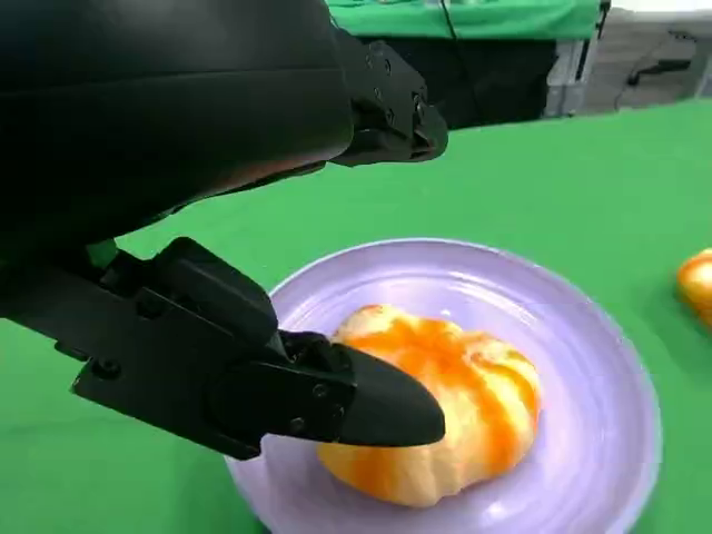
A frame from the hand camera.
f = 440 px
Work out how far the plate located at (583,368) is from the camera's viewpoint.
Answer: From the lens, the plate located at (583,368) is about 0.217 metres away.
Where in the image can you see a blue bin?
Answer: I don't see any blue bin in this image.
Is the distance from the camera to the spot at pixel (194,447) smaller than the distance from the camera to the bread located at (472,389)?
Answer: No
